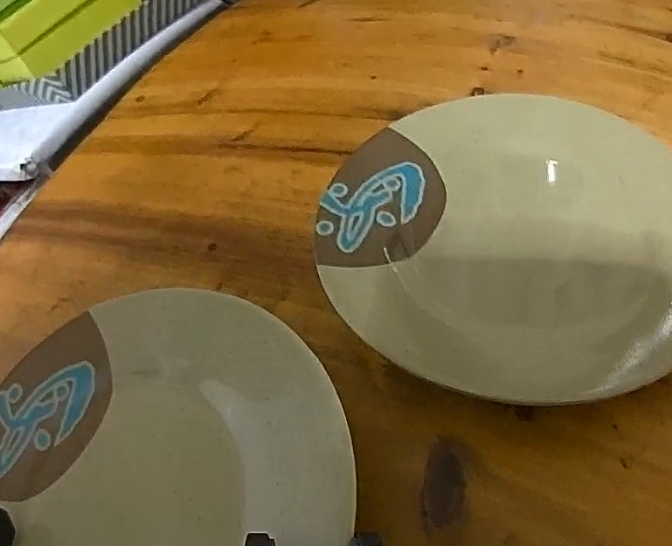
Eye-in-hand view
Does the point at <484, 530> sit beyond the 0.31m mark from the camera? no
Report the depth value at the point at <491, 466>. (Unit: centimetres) about 14.5cm
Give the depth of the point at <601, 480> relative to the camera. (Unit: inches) about 5.2in
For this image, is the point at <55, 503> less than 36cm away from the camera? yes
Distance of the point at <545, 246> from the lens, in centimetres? about 18.1cm
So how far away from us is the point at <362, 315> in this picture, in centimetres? about 16.7cm
